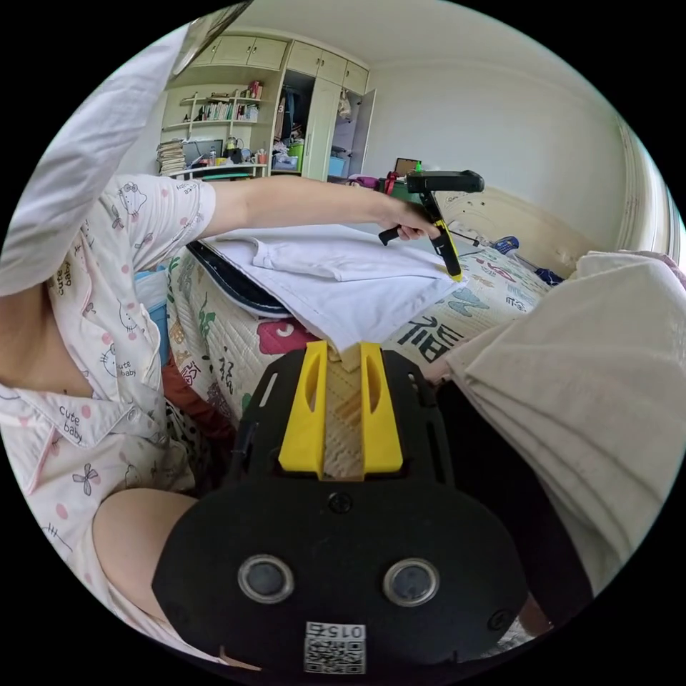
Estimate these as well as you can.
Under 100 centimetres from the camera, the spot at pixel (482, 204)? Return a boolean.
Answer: False
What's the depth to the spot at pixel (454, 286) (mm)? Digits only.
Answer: 437
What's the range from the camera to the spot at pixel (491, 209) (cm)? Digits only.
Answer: 194.8
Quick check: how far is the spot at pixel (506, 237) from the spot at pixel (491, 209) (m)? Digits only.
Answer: 0.464
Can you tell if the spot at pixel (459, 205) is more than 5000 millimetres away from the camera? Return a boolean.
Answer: False
